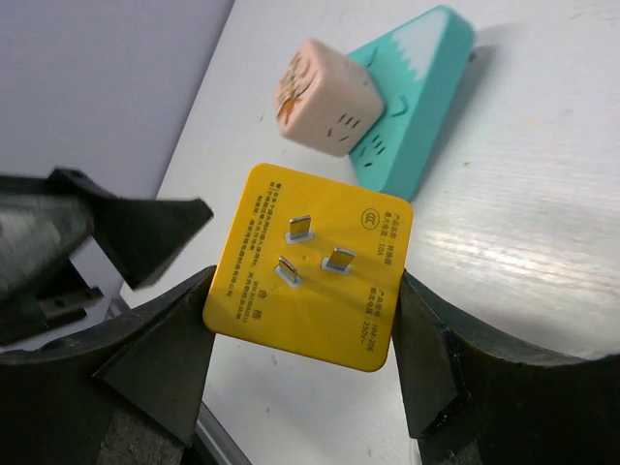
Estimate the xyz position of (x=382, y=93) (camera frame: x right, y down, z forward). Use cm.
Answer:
(4.7, -10.0, 27.7)

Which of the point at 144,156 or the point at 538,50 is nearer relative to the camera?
the point at 538,50

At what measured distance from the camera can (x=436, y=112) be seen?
26.0cm

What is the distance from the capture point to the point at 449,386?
0.275 ft

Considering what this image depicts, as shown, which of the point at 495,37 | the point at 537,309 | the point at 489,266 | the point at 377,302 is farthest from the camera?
the point at 495,37

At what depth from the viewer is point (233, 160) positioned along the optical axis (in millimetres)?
478

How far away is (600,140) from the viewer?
209 millimetres

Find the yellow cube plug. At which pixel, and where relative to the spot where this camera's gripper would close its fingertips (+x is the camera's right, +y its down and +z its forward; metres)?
[315, 266], offset (0.005, -0.007, -0.025)

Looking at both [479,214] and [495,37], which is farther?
[495,37]

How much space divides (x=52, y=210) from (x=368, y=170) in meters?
0.196

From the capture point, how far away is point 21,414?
0.055 m

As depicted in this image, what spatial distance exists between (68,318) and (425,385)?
20.0 centimetres

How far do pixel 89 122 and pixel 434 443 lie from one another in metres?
0.610

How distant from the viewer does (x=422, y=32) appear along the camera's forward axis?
0.255m

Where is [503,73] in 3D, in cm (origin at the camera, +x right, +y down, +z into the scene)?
(12.8, -10.9, 26.0)

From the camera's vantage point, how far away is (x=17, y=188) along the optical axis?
227 mm

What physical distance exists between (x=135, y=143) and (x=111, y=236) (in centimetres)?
40.3

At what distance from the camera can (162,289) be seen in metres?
0.513
